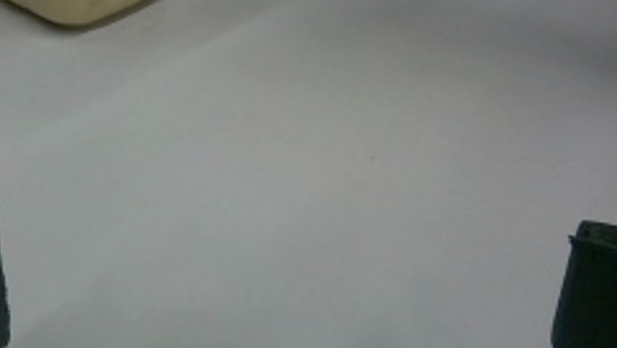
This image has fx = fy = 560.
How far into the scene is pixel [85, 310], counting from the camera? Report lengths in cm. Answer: 16
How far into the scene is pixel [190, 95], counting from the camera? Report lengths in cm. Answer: 25
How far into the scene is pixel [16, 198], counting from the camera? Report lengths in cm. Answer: 19
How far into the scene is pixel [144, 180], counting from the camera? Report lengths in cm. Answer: 21
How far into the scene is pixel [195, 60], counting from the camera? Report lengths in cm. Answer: 27
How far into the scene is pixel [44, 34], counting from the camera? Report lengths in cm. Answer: 27
